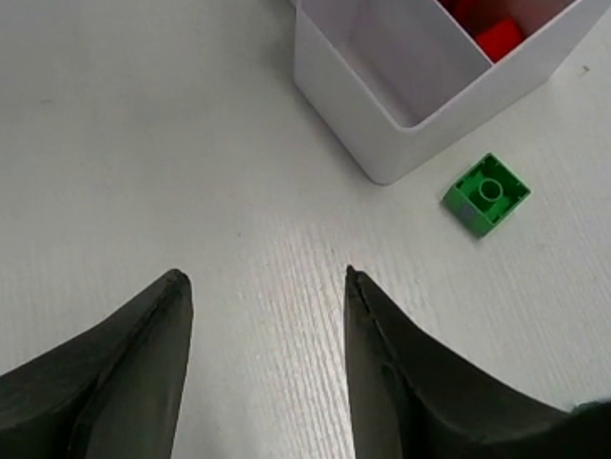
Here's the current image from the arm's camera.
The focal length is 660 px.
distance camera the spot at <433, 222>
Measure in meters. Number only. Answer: 0.374
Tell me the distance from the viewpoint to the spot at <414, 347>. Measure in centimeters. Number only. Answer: 10.1
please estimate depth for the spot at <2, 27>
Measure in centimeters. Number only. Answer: 39.4
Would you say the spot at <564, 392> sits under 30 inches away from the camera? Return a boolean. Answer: True
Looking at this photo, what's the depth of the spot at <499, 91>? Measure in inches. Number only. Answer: 13.7
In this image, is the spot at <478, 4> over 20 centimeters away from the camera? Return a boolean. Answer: True
